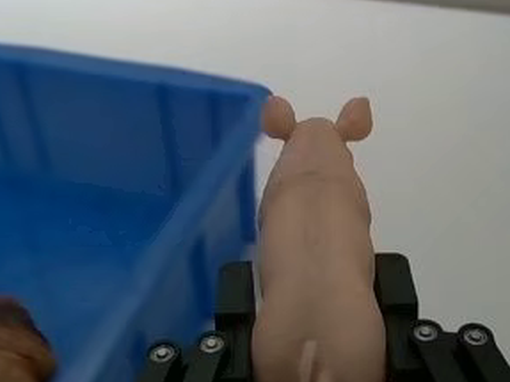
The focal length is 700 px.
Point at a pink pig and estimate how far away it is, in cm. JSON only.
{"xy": [318, 333], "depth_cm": 14.8}
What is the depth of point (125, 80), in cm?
30.8
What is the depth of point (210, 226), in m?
0.257
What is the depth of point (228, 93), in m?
0.295
